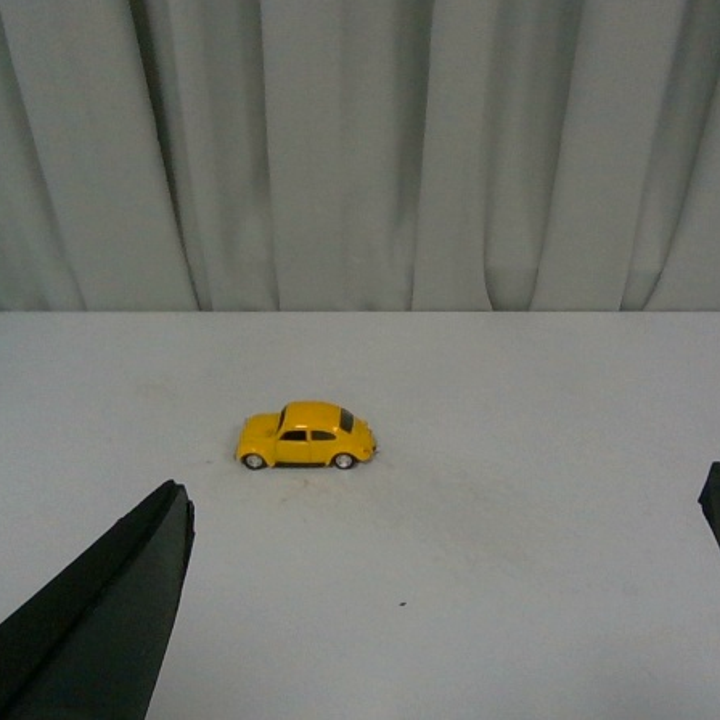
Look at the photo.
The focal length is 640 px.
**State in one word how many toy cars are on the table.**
One

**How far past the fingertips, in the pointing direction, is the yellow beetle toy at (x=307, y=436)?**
29.2 centimeters.

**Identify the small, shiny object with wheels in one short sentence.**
It is a toy car.

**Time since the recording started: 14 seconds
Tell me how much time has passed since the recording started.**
14 seconds

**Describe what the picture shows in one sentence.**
A small yellow toy car sits on a plain white surface in front of a pale grey curtain, with dark gripper fingers at the edges of the view.

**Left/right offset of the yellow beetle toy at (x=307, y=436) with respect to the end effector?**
Left 5.3 centimeters.

